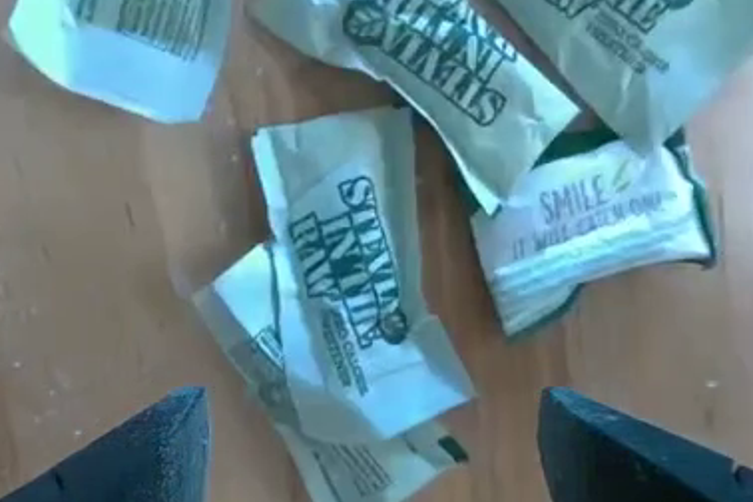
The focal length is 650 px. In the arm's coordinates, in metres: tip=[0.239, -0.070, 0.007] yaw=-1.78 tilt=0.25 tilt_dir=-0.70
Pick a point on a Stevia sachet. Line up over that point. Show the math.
Stevia sachet: pixel (341, 279)
Going straight down, the gripper lands at: (369, 391)
Error right in the image ≈ -0.005 m
Error up in the image ≈ 0.020 m
Image right, in the arm's axes = (cos(yaw), sin(yaw)) = (cos(-1.78), sin(-1.78)) = (-0.208, -0.978)
Image up, in the arm's axes = (-sin(yaw), cos(yaw)) = (0.978, -0.208)
Move = error right · image right + error up · image up = -0.005 · (-0.208, -0.978) + 0.020 · (0.978, -0.208) = (0.021, 0.001) m
Target = tip + move = (0.239, -0.070) + (0.021, 0.001) = (0.260, -0.069) m
Length of the move = √(0.021² + 0.001²) = 0.021 m
Lined up already (within 0.02 m)? 0.021 ≥ 0.02, so no
